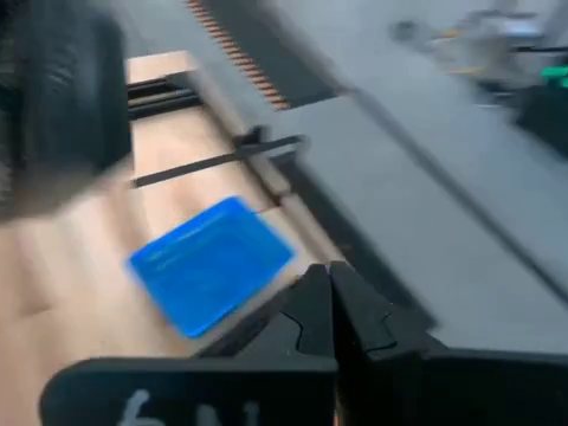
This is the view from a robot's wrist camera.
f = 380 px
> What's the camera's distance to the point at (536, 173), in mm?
The point at (536, 173) sits about 2248mm away.
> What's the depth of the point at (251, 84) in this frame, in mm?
Roughly 2296mm from the viewpoint.
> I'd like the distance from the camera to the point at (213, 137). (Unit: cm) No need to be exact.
Depth: 68cm.
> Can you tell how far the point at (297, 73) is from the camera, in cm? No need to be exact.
The camera is 246cm from the point at (297, 73).
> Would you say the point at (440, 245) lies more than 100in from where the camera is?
No
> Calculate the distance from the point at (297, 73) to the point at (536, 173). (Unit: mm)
Somewhere around 1575mm.
